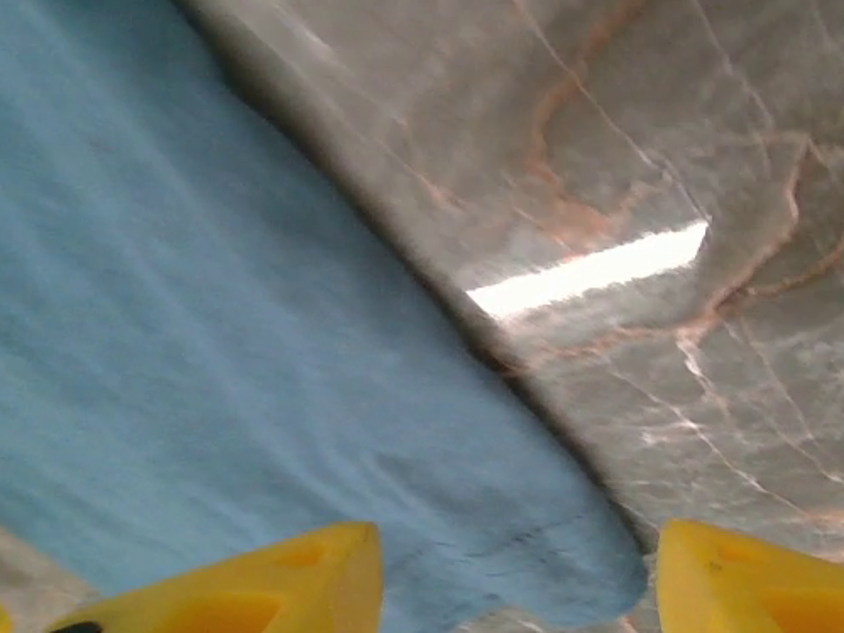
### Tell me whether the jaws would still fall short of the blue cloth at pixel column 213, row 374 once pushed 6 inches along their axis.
No.

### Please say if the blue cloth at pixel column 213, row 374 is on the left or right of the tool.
Left.

